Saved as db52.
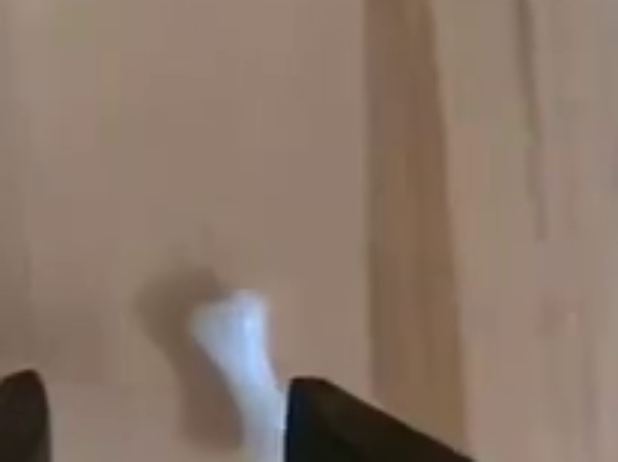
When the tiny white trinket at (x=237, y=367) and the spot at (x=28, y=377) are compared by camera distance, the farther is the tiny white trinket at (x=237, y=367).
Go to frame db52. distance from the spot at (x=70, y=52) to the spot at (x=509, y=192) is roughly 60mm
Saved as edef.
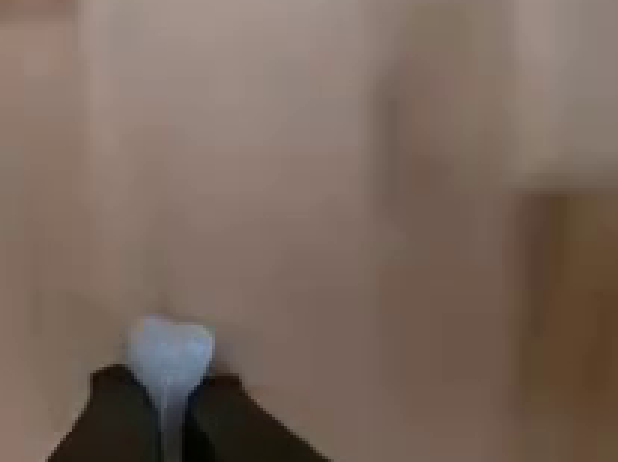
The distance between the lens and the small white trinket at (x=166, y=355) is 109mm.
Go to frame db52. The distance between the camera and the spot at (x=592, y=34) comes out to 135mm.
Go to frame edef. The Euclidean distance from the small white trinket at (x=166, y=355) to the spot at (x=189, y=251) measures 12mm.
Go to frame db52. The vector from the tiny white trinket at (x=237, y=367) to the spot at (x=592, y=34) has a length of 63mm.
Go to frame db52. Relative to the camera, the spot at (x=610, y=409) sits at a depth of 145mm.
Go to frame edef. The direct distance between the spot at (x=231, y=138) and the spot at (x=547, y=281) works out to 35mm.
